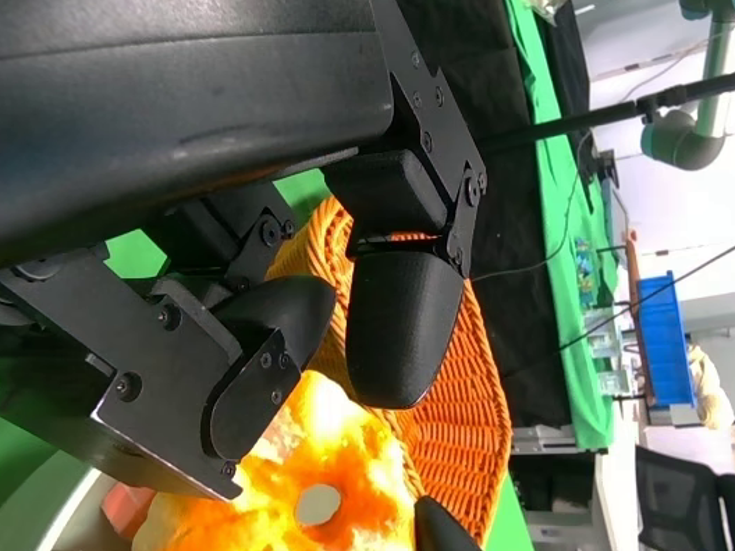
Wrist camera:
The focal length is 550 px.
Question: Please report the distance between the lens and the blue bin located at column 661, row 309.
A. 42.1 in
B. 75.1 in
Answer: A. 42.1 in

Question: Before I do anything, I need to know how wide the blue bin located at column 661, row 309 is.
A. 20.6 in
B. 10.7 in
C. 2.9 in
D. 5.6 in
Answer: C. 2.9 in

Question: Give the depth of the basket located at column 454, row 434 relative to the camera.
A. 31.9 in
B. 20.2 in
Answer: B. 20.2 in

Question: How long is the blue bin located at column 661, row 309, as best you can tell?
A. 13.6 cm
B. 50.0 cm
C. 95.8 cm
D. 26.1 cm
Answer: D. 26.1 cm

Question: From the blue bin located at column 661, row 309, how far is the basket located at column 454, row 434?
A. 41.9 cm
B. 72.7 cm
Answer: B. 72.7 cm

